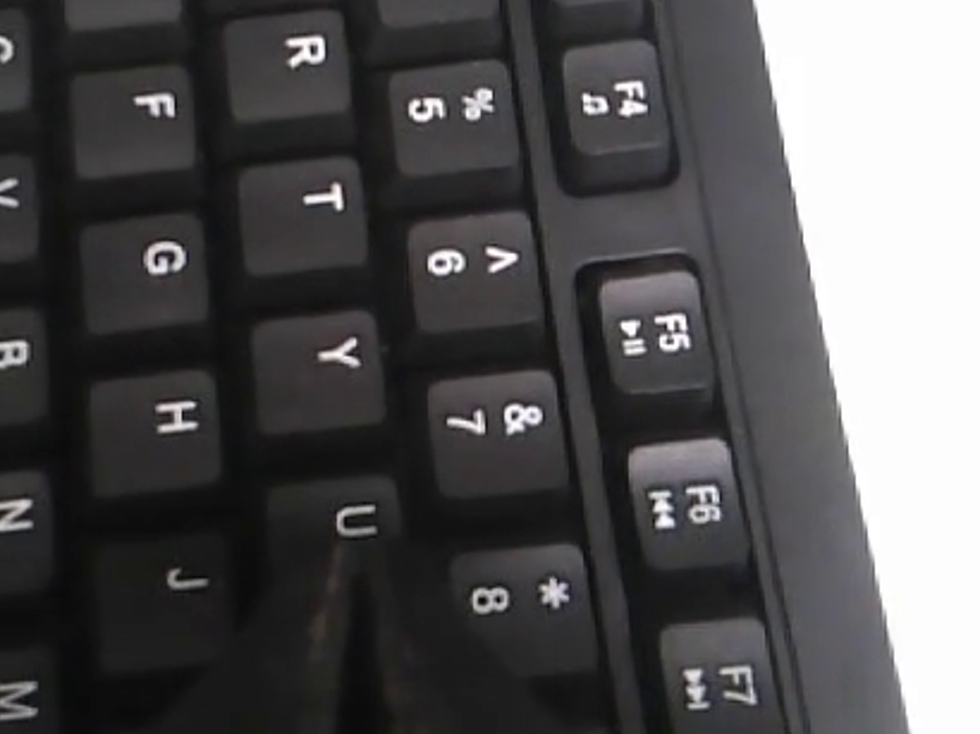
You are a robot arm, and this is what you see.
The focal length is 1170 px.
the keyboard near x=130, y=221 L/R of the gripper - left
the keyboard ahead of fingertips along the gripper's axis - 3.4 cm
